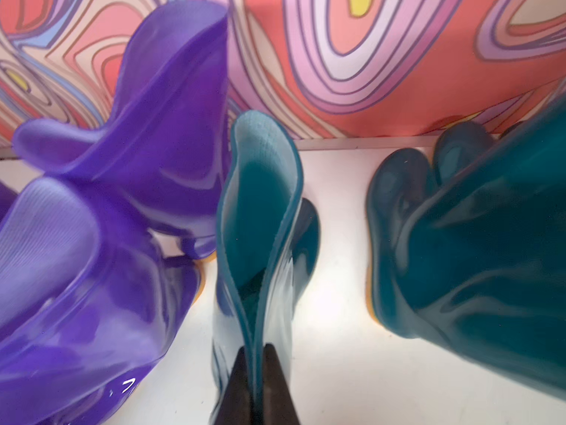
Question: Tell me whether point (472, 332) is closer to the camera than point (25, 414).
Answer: no

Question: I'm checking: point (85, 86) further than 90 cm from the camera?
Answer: no

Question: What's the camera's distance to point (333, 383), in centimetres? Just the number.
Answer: 32.2

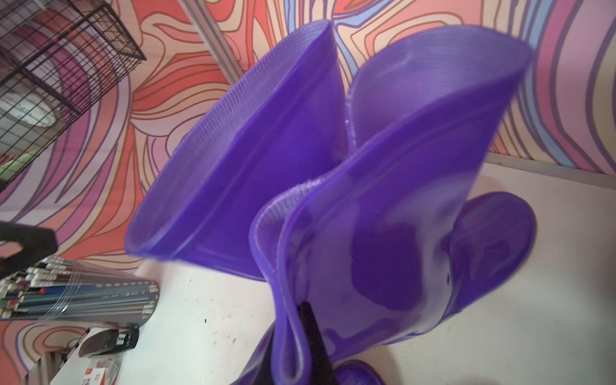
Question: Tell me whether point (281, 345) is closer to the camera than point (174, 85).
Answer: yes

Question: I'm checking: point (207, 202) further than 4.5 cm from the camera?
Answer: yes

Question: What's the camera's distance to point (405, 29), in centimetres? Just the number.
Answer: 30.2

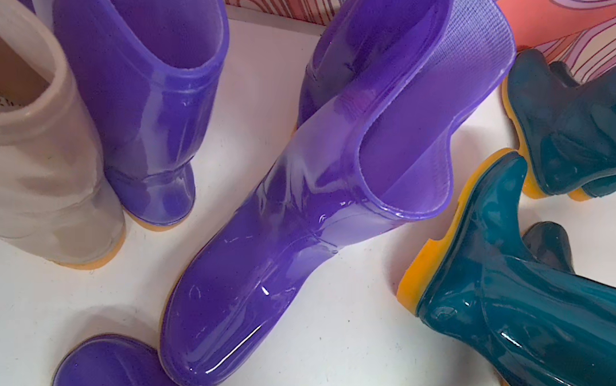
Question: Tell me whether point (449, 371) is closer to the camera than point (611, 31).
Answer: yes

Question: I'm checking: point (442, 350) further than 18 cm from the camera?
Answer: yes

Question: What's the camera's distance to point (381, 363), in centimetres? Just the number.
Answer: 40.3

